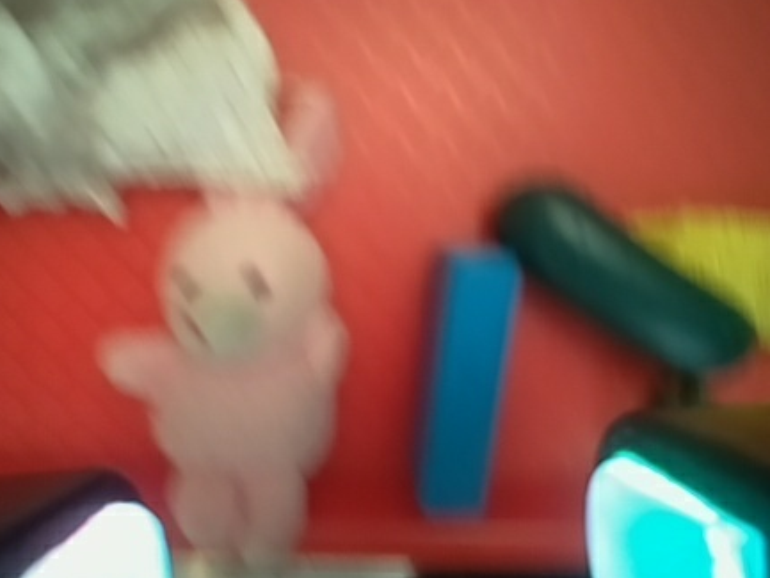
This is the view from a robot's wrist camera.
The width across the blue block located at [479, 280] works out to 2 cm.
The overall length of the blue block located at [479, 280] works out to 7 cm.
